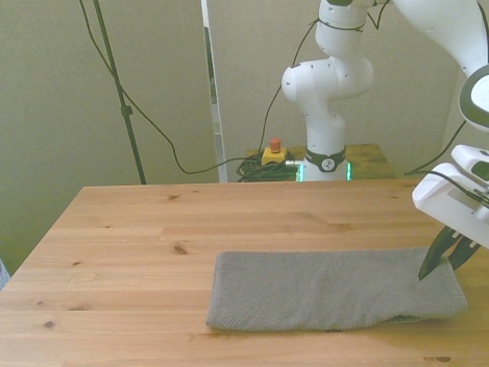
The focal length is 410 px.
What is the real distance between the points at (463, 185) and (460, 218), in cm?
5.1
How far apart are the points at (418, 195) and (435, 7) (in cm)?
30.4
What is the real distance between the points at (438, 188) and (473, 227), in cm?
8.4
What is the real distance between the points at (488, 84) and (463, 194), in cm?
14.9
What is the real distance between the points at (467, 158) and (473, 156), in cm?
0.9
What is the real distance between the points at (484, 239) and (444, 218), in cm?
6.7
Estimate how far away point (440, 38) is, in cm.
67.5
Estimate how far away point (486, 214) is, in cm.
57.0
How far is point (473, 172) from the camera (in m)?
0.533
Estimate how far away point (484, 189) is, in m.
0.544
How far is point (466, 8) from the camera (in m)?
0.635
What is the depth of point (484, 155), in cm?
54.3
